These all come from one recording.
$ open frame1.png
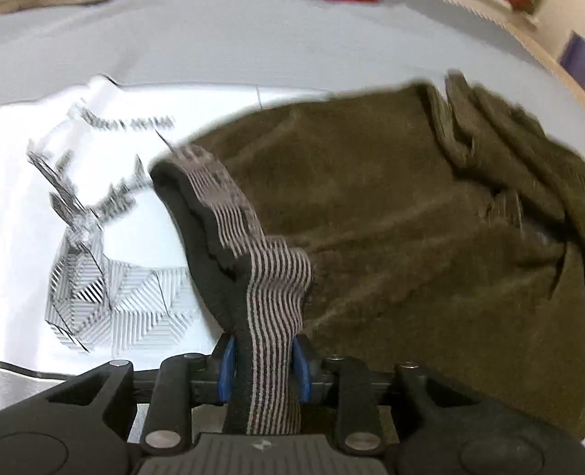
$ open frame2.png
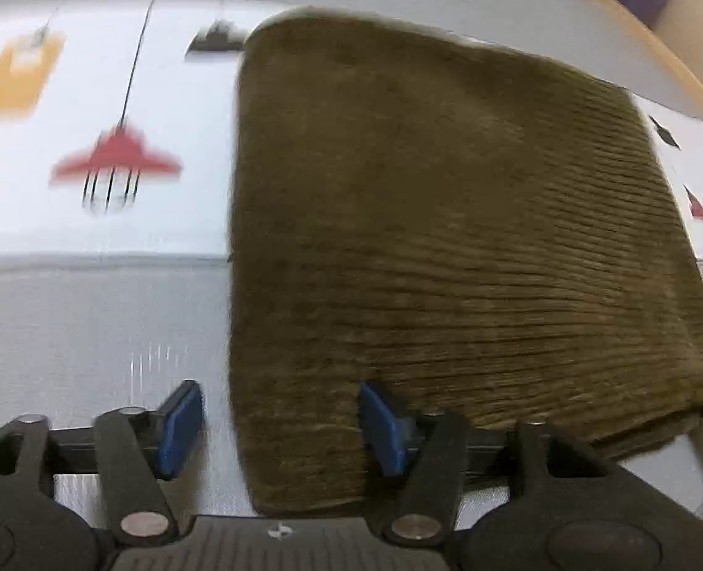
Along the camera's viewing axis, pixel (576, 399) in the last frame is 19.6 cm out.
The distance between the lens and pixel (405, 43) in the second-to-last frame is 59.1 cm.
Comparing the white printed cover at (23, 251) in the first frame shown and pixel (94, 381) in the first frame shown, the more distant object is the white printed cover at (23, 251) in the first frame shown.
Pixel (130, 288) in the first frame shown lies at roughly 23.1 cm from the camera.
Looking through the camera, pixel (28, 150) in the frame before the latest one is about 27.4 cm away.
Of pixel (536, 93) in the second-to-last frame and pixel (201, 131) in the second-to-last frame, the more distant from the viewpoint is pixel (536, 93) in the second-to-last frame.
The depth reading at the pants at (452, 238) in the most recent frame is 20.7 cm.
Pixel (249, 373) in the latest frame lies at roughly 16.4 cm from the camera.
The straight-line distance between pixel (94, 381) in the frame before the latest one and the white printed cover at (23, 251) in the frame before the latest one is 21.9 cm.
